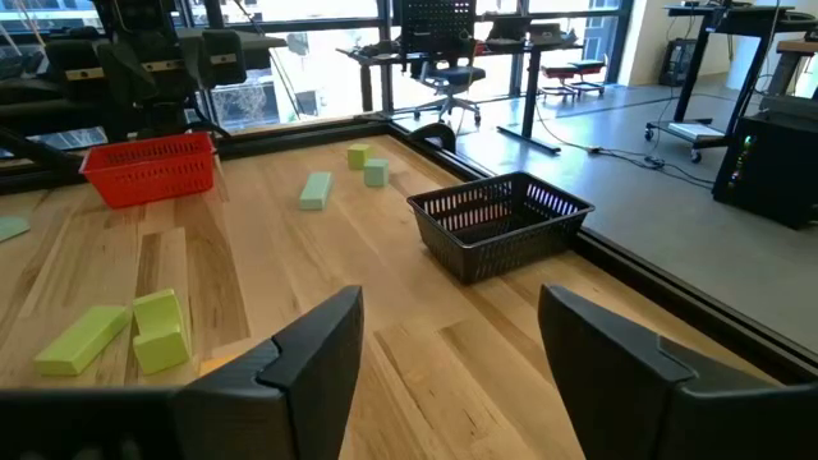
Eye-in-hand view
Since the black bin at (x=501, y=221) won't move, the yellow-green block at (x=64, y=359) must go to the right in the image to meet it.
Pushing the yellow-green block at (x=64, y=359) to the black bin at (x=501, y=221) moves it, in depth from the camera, farther
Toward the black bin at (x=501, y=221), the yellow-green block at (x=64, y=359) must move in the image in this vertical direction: up.
